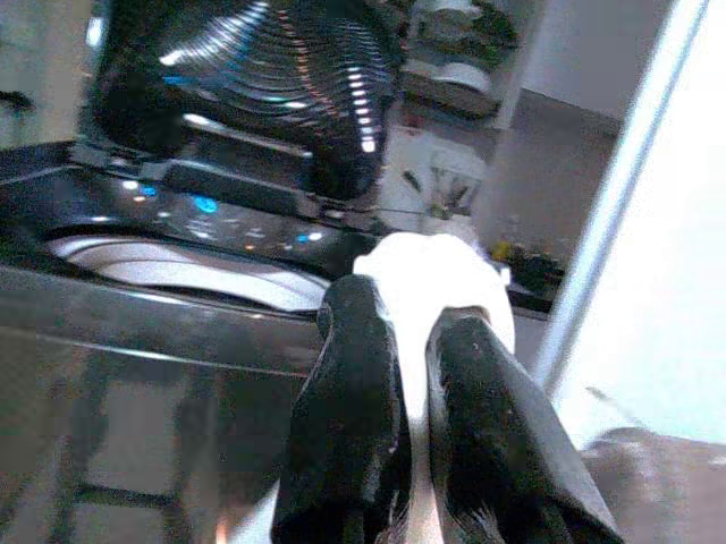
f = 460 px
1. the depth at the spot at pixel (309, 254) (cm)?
83.4cm
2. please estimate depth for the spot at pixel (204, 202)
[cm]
78.4cm
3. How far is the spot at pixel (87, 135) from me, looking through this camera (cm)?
70.9cm
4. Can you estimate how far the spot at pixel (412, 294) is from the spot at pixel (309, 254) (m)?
0.758m
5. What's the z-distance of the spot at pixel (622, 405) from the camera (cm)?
38.1cm
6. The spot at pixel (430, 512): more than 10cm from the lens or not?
No
